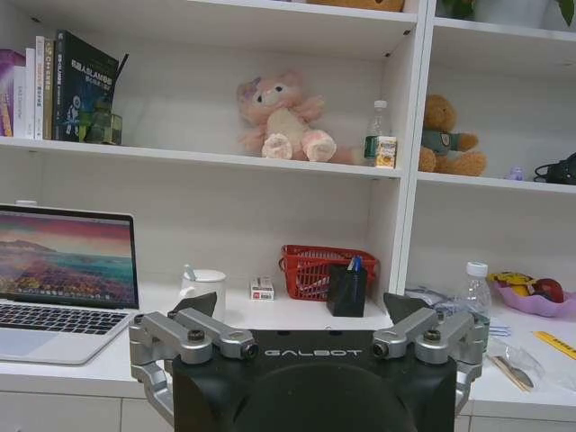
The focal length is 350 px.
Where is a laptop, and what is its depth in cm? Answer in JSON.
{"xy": [68, 285], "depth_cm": 69.3}
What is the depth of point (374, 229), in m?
0.98
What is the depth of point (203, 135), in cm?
101.4
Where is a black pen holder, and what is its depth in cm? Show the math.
Location: (346, 290)
Endpoints: (344, 316), (348, 271)
Size in pixels = sqrt((348 - 344)^2 + (316 - 271)^2) = 45 px
Real size: about 10.4 cm
Depth = focal length * real size / size in pixels = 350 * 10.4 / 45 = 80.9 cm
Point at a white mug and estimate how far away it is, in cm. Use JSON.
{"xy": [199, 283], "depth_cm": 66.6}
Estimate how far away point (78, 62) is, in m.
0.85
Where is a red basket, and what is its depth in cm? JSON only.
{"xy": [304, 265], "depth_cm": 87.9}
